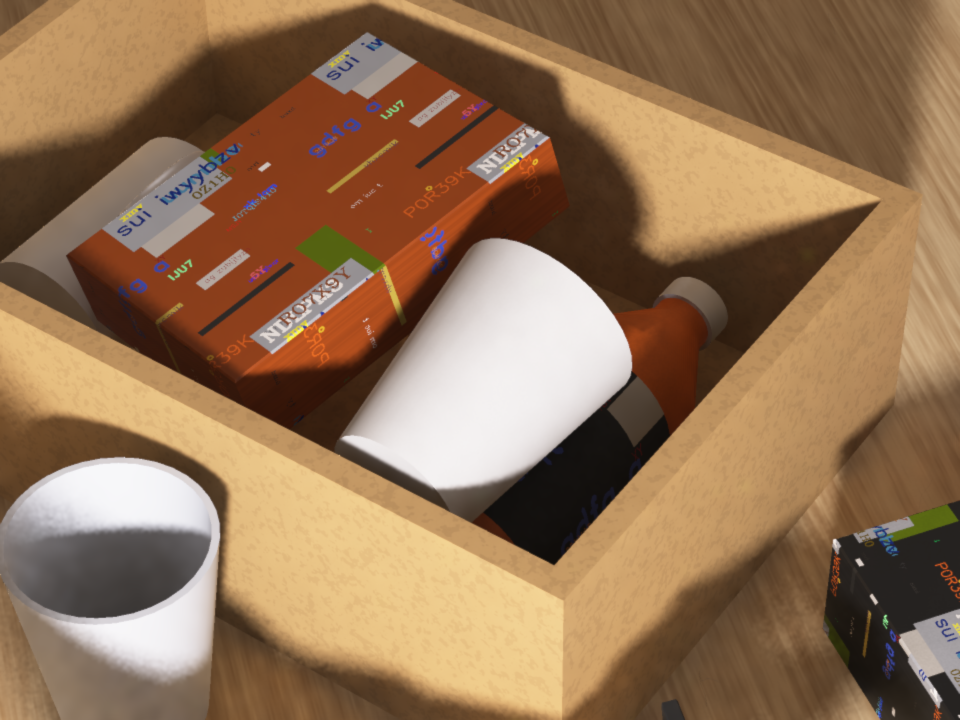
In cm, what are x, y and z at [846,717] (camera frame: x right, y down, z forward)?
(14.2, 13.9, 102.7)

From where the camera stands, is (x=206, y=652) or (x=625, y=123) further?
(x=625, y=123)

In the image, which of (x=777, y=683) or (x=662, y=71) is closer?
(x=777, y=683)

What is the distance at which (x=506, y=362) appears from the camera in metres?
0.98

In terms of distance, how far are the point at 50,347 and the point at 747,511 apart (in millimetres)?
279

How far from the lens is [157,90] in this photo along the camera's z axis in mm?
1244

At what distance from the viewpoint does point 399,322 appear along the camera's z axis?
41.50 inches

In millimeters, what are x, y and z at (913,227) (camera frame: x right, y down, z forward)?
(176, -54, 1073)

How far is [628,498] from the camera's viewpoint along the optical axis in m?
0.95

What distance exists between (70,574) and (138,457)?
5.2 centimetres

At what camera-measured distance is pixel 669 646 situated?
1028 mm

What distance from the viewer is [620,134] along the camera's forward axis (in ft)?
3.71

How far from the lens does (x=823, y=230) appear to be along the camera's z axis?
3.590 feet

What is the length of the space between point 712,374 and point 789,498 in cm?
9.8

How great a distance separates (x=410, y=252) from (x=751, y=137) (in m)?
0.16

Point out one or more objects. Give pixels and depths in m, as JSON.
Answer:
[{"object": "box", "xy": [318, 230], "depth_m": 1.057}]

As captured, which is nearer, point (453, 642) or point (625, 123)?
point (453, 642)

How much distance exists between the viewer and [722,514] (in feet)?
3.34
